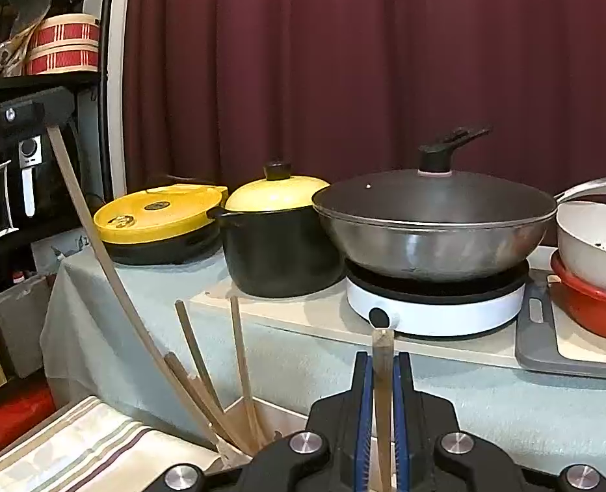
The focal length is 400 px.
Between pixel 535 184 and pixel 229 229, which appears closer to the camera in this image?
pixel 229 229

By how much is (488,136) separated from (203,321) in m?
0.648

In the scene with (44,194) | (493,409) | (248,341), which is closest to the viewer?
(493,409)

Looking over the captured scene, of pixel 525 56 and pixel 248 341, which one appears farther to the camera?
pixel 525 56

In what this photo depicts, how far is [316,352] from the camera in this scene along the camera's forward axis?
0.511 metres

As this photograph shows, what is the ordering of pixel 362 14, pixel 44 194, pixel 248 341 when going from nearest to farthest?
pixel 248 341 < pixel 362 14 < pixel 44 194

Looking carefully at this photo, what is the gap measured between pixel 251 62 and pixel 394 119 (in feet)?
1.348

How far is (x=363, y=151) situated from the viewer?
930 mm

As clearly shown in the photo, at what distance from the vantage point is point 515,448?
328 mm

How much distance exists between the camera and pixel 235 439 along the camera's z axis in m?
0.300

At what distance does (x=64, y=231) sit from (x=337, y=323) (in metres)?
0.876

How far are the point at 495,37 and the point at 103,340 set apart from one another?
39.79 inches

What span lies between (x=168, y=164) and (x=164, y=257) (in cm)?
54.9

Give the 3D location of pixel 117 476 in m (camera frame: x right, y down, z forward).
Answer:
(-0.256, 0.284, 0.416)

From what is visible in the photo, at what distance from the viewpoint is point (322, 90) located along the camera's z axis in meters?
0.925

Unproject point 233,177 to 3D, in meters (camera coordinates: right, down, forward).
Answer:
(-0.199, -0.190, 1.105)

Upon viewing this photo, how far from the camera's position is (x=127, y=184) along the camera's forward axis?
3.900 feet

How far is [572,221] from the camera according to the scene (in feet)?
1.578

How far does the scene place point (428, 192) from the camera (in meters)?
0.449

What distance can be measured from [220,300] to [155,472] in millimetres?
301

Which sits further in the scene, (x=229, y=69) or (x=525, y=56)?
(x=229, y=69)

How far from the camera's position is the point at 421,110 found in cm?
81.2

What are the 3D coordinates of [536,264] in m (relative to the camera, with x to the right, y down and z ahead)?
(0.405, 0.030, 0.614)
